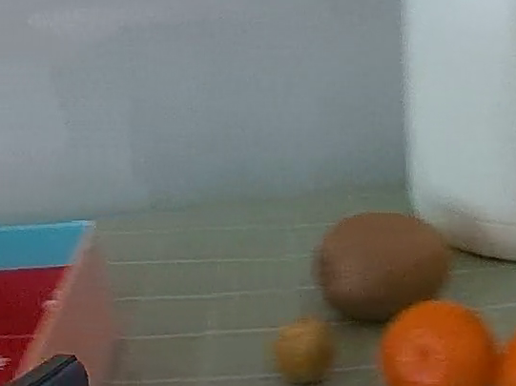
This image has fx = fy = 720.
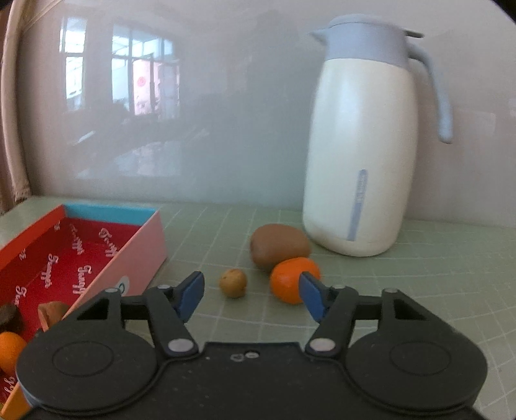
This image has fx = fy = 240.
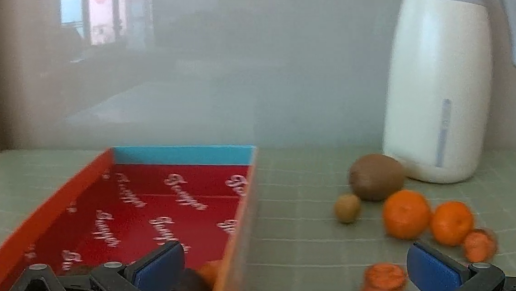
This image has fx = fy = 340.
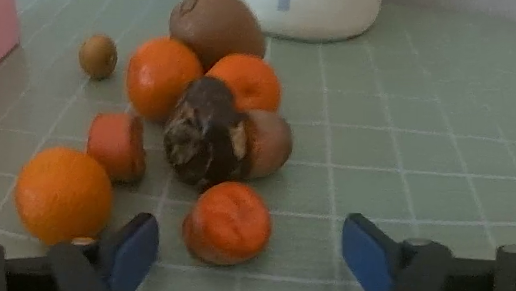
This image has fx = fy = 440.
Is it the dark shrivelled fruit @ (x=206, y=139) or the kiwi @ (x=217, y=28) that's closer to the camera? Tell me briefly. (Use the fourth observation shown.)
The dark shrivelled fruit.
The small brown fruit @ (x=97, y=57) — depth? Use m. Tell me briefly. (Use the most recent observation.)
Somewhere near 0.247 m.
